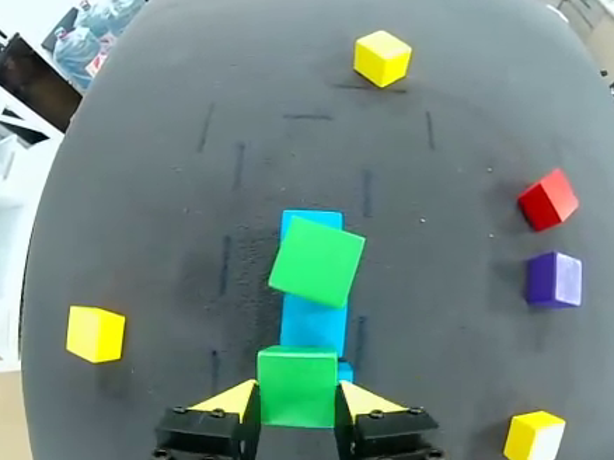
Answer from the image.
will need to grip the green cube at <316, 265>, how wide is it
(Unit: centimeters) 3.0
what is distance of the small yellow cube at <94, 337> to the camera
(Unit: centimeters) 14.7
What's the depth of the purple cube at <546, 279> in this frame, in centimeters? 13.5
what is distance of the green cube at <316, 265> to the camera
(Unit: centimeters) 11.1
